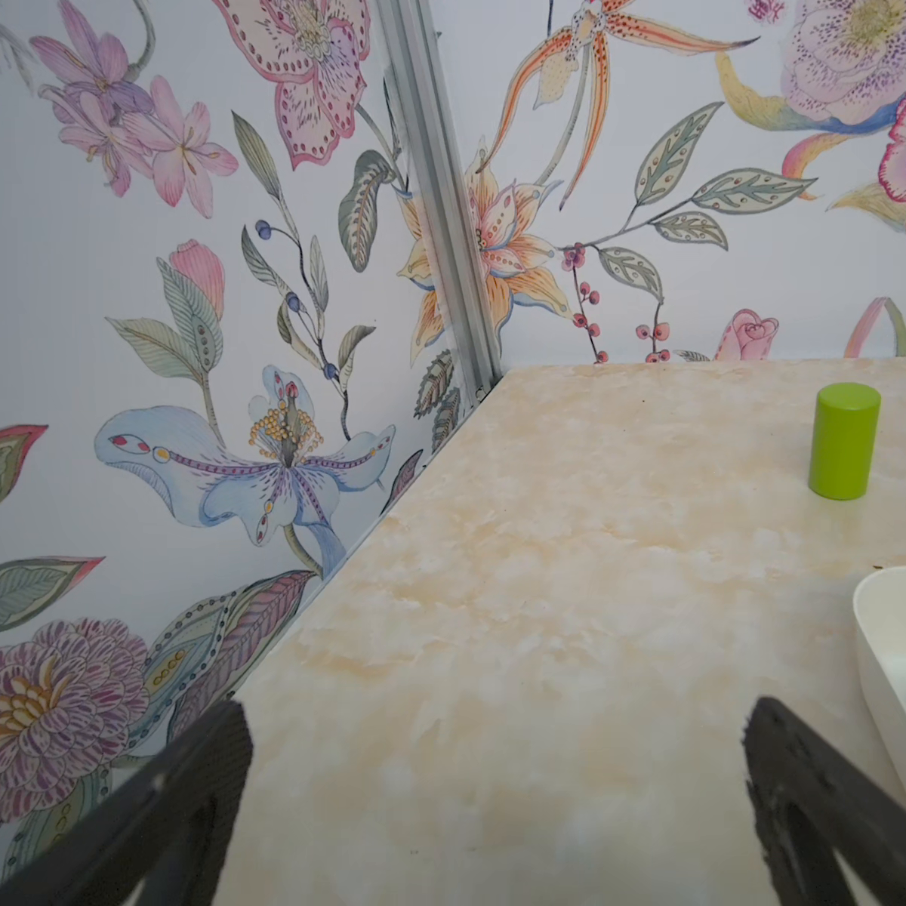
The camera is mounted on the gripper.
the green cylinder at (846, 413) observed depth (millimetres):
270
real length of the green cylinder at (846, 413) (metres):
0.062
